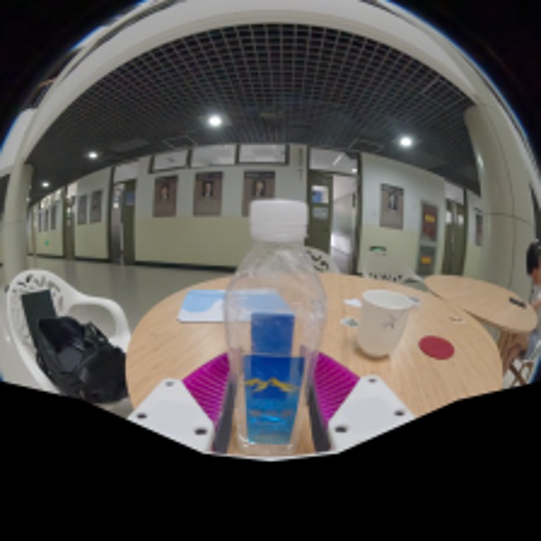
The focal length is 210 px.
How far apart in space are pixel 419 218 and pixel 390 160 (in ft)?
4.820

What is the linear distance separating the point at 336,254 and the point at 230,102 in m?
3.471

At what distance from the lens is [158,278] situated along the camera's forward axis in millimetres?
3524

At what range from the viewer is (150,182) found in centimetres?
394.6

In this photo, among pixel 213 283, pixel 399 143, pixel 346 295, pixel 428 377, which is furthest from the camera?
pixel 399 143

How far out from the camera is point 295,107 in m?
2.140

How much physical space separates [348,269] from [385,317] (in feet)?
14.206

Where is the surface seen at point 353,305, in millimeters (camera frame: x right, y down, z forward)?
(227, 98, 543)

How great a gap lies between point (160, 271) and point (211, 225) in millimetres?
1464

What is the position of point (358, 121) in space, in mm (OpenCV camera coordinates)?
(1259, -2120, 2268)

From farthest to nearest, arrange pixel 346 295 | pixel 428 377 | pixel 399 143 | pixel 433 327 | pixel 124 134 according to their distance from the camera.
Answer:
1. pixel 399 143
2. pixel 124 134
3. pixel 346 295
4. pixel 433 327
5. pixel 428 377

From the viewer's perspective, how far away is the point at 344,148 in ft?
11.400

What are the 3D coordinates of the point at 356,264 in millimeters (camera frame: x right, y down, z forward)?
(1805, -113, 4225)

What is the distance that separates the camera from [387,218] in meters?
3.936

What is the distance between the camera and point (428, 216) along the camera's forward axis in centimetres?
381.5

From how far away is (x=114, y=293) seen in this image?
2.573 m

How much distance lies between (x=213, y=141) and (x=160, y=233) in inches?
90.22

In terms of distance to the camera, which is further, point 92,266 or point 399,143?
point 92,266

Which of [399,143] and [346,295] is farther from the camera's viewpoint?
[399,143]

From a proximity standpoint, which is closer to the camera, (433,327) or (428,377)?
(428,377)

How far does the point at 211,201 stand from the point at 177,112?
211.3 centimetres

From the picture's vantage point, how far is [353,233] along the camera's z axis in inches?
160.39

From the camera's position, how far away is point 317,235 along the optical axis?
13.644 ft
